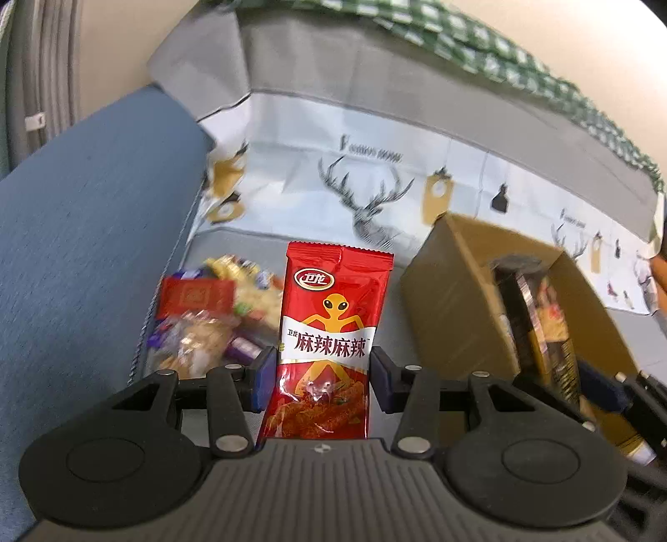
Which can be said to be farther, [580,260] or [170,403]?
[580,260]

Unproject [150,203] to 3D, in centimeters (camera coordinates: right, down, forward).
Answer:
(-15.6, -6.8, 24.1)

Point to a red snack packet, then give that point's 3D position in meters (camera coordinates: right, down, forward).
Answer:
(332, 346), at (0.003, 0.032, 0.149)

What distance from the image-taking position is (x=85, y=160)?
192 millimetres

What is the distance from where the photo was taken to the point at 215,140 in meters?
0.370

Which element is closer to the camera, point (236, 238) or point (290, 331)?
point (290, 331)

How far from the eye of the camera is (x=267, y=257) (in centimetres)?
39.5

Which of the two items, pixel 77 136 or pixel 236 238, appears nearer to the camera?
pixel 77 136

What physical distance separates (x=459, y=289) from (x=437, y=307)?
0.041 metres

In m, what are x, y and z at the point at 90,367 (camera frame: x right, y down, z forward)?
(-0.143, 0.054, 0.144)

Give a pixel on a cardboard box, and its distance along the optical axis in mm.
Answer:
(459, 300), 294 mm

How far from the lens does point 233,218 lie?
0.428 meters

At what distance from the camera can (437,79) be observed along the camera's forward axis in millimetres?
460

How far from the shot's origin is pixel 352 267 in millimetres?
168

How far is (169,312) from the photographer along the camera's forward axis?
271 mm

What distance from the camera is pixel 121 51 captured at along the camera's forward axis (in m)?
0.468

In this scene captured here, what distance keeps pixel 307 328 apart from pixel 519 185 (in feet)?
2.198

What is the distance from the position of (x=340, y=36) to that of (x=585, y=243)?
0.828m

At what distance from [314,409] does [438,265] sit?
25.8cm
